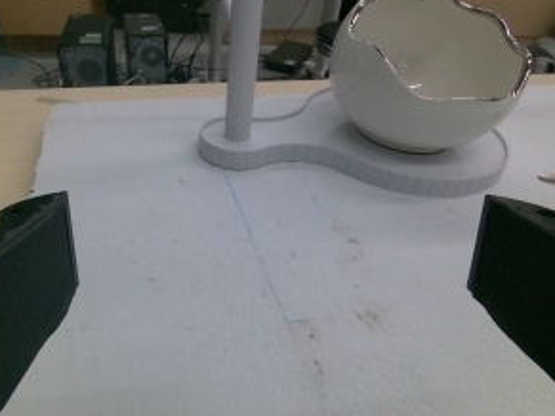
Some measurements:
I need the width of the white egg-shaped bowl. Give it in cm. Tell me briefly. -> It's about 12.6cm across.
How much distance separates the camera from the white egg-shaped bowl? Give it in cm. Tell me briefly. -> It's roughly 34.3cm from the lens.
